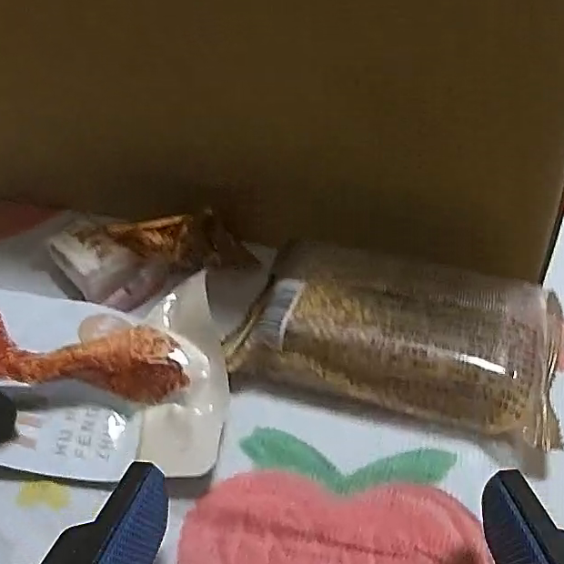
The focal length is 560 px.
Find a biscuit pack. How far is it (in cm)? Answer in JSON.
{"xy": [404, 334], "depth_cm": 15.5}
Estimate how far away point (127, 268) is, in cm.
19.7
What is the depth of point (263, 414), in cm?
16.3
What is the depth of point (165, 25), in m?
0.159
